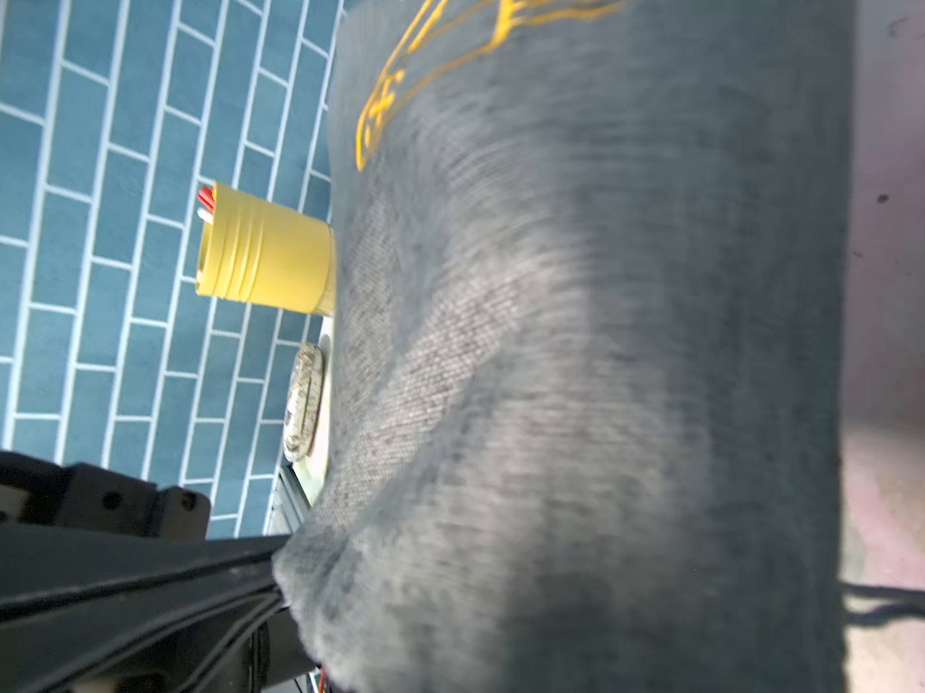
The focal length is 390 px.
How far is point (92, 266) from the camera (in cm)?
46.7
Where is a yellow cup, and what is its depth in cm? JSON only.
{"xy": [266, 249], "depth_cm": 41.9}
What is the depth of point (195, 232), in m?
0.521
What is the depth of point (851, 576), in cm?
14.2
